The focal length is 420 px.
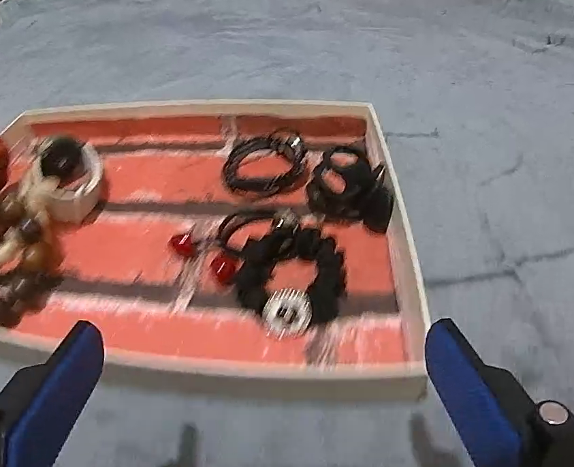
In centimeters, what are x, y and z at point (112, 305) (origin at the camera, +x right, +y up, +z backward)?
(-9.9, -4.2, -22.4)

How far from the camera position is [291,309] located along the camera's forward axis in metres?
0.210

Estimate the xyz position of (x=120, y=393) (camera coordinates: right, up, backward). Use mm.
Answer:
(-80, -79, -183)

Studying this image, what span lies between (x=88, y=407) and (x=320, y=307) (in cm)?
12.7

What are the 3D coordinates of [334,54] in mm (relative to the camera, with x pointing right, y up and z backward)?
(64, 229, -508)

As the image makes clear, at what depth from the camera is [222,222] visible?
0.277m

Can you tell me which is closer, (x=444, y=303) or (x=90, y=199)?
(x=444, y=303)

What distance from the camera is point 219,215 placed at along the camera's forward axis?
0.283 meters

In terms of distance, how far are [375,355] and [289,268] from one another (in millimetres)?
74

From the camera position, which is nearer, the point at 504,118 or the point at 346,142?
the point at 346,142

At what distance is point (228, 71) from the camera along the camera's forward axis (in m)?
0.467

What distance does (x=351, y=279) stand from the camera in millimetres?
241

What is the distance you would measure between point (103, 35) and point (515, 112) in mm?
645

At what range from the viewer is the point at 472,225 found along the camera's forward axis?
0.912ft

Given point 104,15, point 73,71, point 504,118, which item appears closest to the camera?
point 504,118

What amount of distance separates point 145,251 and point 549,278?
26.3 cm

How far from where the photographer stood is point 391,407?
18.3 cm

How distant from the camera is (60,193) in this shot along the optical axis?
256 millimetres

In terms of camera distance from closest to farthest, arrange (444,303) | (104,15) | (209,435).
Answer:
1. (209,435)
2. (444,303)
3. (104,15)

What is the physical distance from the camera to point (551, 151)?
34.8cm

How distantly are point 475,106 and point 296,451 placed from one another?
1.295 ft

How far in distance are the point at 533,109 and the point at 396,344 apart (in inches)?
14.22

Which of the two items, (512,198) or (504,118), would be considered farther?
(504,118)
